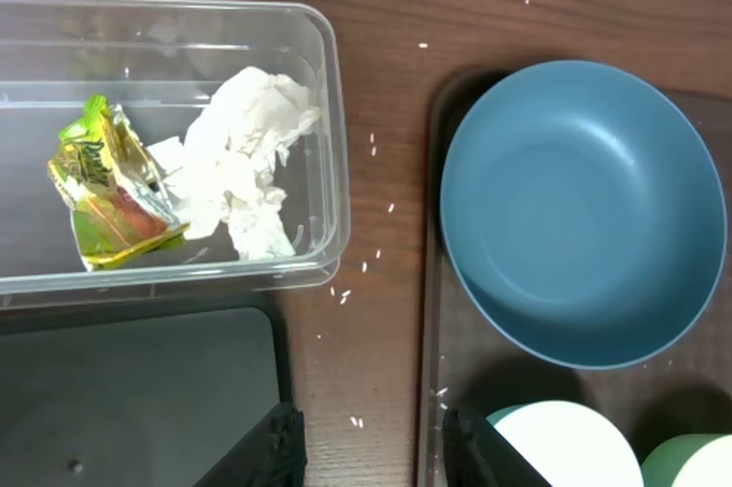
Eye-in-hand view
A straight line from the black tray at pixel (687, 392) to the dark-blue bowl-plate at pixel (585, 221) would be 15 centimetres long.
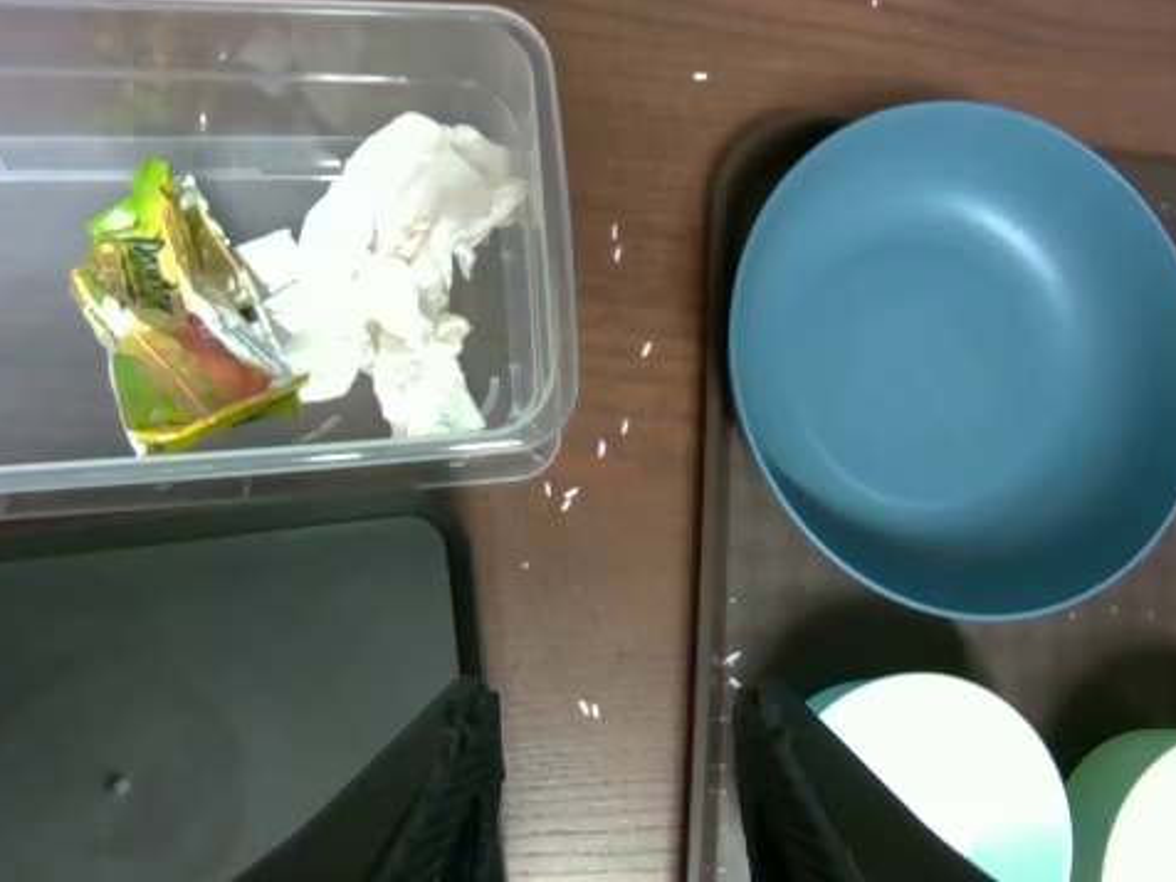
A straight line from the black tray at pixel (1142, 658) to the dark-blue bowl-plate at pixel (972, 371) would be 15 centimetres long.
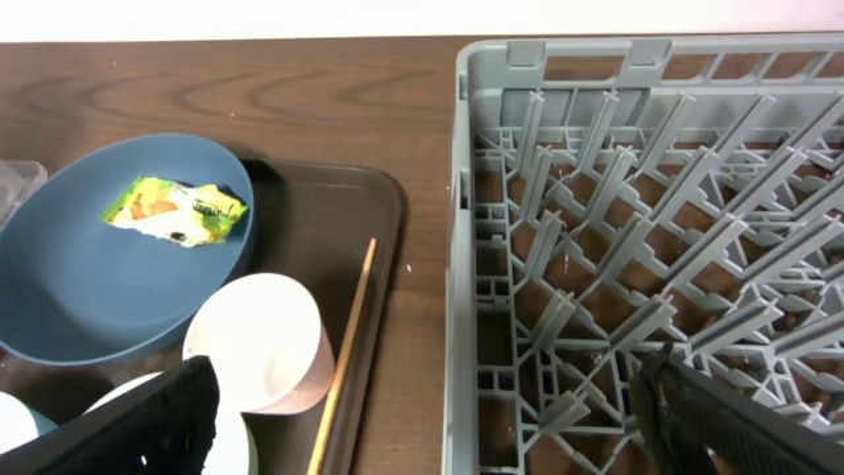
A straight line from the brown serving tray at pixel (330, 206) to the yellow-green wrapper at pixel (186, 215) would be 12 centimetres long.
